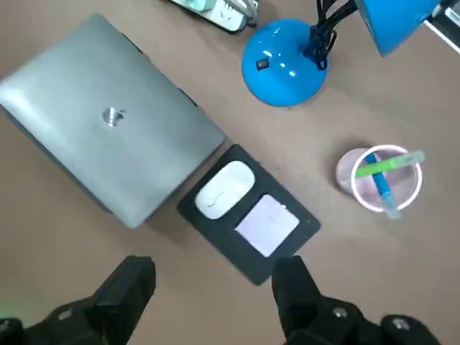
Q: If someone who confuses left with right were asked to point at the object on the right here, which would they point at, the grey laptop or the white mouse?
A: the grey laptop
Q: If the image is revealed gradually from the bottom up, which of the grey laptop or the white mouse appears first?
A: the white mouse
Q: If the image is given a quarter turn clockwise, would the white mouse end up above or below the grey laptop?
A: below
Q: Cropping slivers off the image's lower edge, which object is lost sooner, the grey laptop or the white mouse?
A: the white mouse
